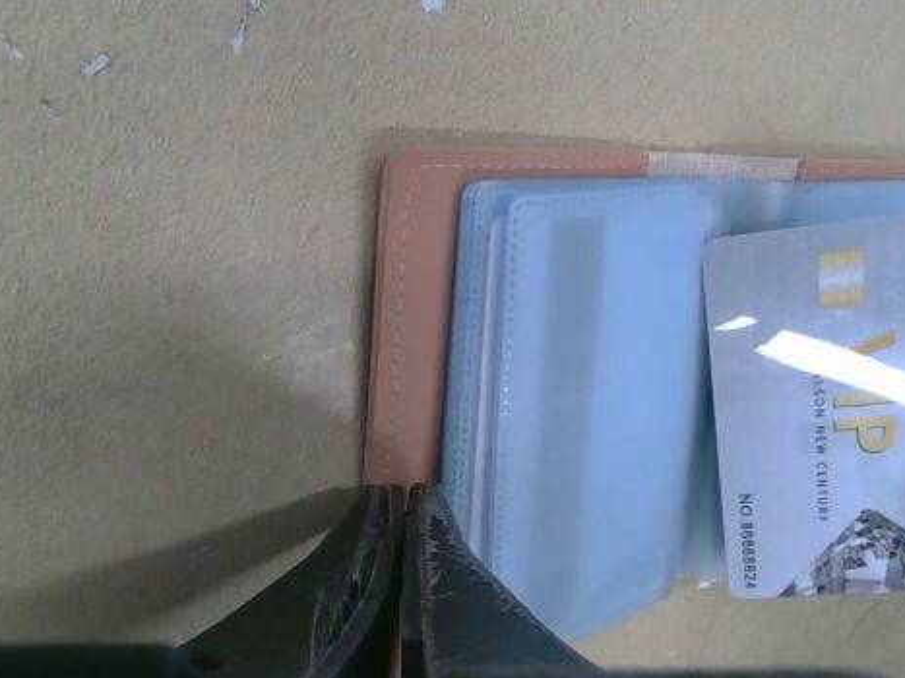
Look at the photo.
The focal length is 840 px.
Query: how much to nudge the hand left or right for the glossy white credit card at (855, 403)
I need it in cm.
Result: 9 centimetres right
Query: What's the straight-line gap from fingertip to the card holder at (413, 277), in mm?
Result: ~40 millimetres
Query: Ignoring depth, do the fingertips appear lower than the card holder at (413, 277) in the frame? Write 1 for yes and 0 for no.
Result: 1
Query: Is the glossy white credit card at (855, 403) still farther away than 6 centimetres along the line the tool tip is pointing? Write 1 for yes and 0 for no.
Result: 0
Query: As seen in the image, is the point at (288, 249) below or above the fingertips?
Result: above
